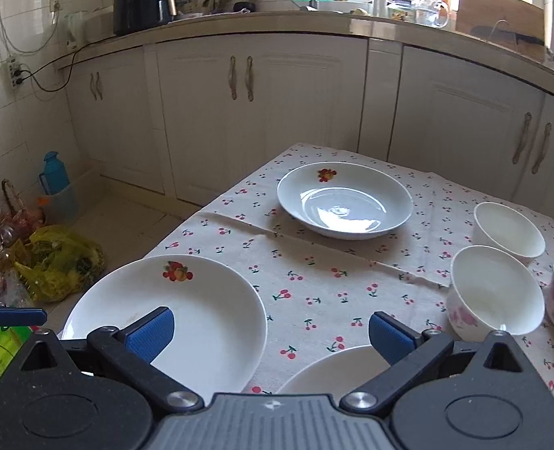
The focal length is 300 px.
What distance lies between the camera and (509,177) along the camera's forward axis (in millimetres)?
614

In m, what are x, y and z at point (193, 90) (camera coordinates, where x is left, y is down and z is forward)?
(0.284, -0.468, 0.946)

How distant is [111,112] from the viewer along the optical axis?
1.21 metres

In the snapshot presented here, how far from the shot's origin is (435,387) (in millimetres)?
54

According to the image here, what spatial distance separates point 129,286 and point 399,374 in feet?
0.90

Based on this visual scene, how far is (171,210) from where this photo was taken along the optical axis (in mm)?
1360

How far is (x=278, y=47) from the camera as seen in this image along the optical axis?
738 mm

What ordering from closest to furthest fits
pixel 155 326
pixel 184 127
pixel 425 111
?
pixel 155 326, pixel 425 111, pixel 184 127

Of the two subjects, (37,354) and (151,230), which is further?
(151,230)

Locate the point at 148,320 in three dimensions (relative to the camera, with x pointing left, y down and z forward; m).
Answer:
(0.050, 0.036, 0.106)

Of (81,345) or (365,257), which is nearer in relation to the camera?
(81,345)

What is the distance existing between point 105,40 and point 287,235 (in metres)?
1.30

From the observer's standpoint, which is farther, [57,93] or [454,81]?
[57,93]

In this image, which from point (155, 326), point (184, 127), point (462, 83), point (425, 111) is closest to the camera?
point (155, 326)

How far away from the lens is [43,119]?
1227mm

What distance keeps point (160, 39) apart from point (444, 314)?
1.10 meters

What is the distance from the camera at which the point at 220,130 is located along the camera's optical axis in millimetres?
989

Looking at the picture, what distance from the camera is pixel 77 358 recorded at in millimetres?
71

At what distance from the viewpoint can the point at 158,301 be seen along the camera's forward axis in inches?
10.84

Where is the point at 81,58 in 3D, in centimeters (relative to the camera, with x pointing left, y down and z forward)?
(93.2, -81.7, 106.7)

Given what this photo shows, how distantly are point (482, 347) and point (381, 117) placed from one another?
0.75 metres

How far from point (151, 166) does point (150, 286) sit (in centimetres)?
113.0

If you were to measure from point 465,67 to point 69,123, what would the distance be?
1868mm
